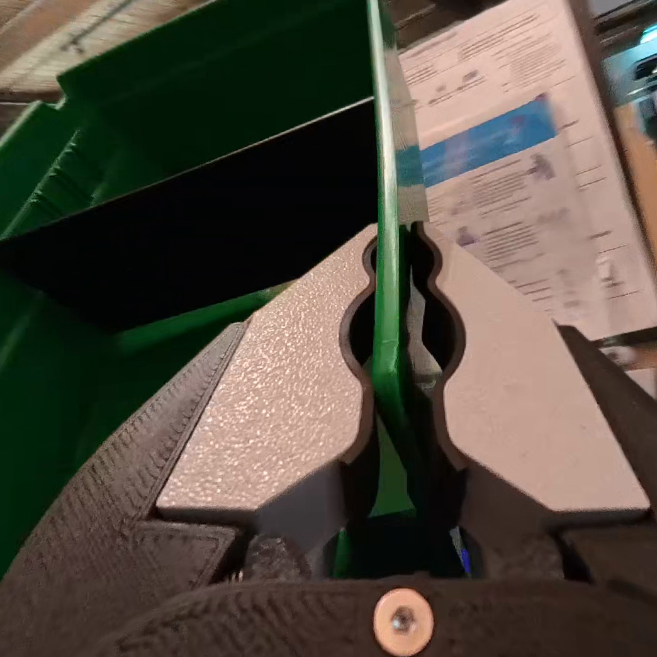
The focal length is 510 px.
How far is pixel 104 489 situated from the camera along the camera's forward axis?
7.4cm

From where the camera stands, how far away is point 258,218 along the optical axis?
0.754 feet

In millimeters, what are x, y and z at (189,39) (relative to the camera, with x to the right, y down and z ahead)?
(-80, -173, 295)

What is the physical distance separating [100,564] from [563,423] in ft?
0.202

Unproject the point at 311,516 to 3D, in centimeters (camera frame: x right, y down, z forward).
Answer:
(-0.1, 2.5, 7.4)

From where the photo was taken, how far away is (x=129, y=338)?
294mm

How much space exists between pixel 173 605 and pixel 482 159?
21.93 inches

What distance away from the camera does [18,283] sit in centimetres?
26.4

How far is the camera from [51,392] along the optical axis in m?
0.265

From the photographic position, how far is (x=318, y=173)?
0.682 feet

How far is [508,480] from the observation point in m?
0.067

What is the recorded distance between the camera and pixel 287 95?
0.315 metres

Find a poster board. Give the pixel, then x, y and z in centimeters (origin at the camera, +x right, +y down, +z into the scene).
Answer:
(518,175), at (20.6, -16.7, 50.4)

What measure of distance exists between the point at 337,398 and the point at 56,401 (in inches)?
8.81
